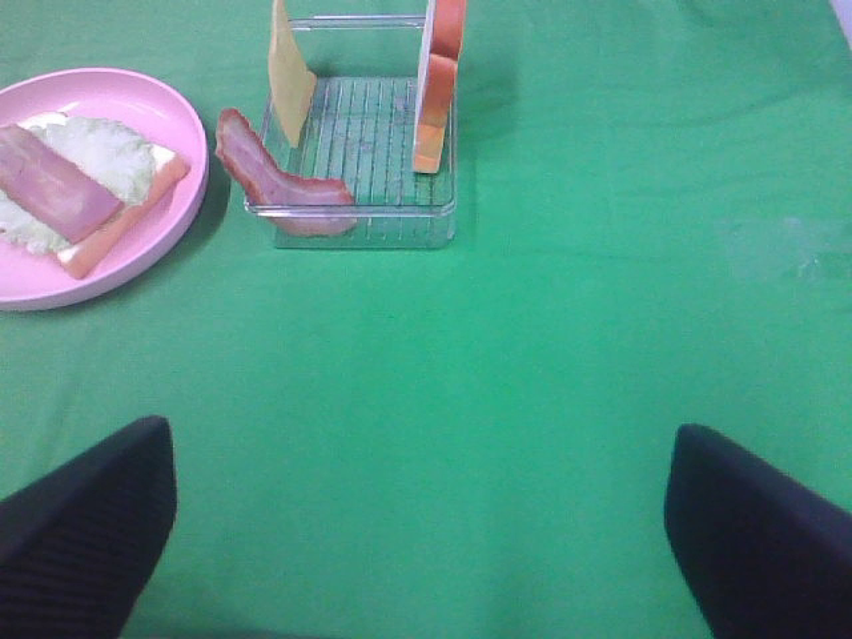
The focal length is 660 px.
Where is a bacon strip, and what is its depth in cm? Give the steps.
Position in the image: (40, 180)
Edge pixels: (28, 210), (66, 159)
Apparent span = sqrt((66 - 28)^2 + (210 - 159)^2) = 64 px
True span: about 4.3 cm
Distance from the camera = focal length * true span / apparent span = 660 * 4.3 / 64 = 44.3 cm
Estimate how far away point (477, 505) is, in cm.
34.8
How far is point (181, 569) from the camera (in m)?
0.339
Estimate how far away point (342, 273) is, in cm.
42.6
